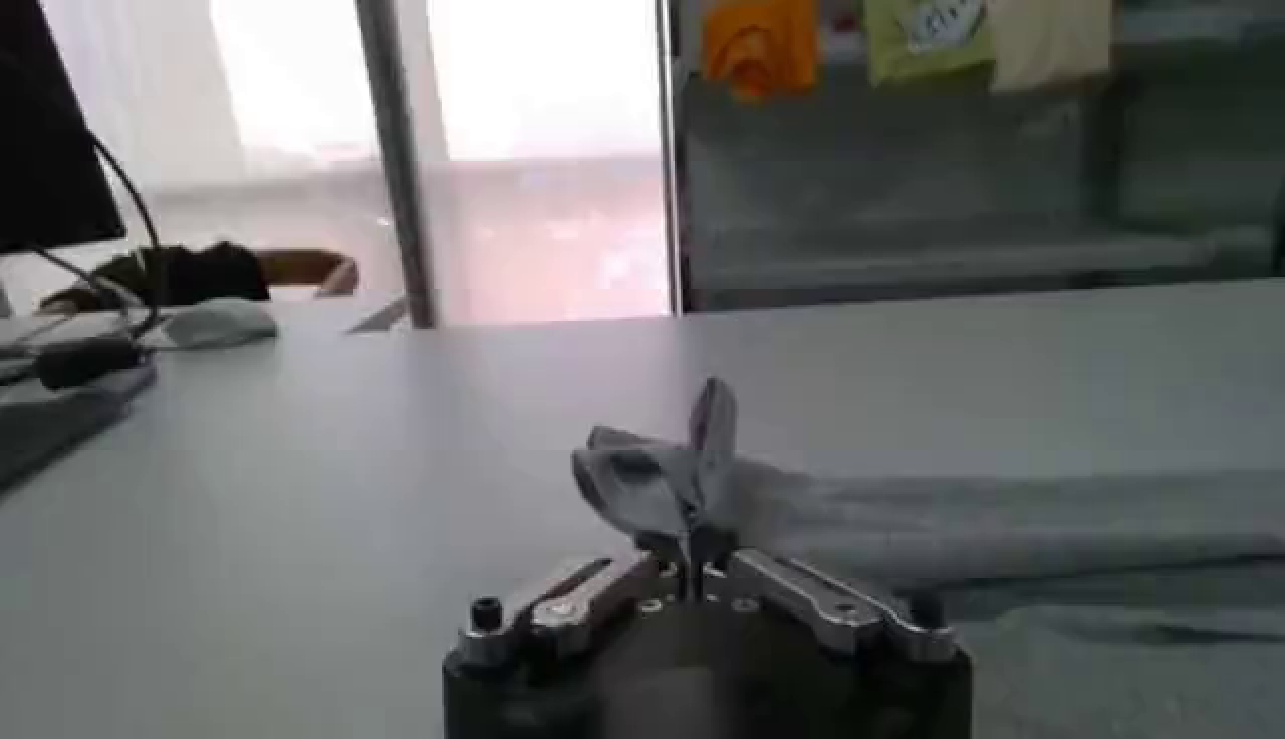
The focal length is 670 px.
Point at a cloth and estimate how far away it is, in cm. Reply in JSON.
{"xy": [1051, 35], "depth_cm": 103.9}
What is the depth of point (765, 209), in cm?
149.1
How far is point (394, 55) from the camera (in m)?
1.630
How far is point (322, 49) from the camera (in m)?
1.641
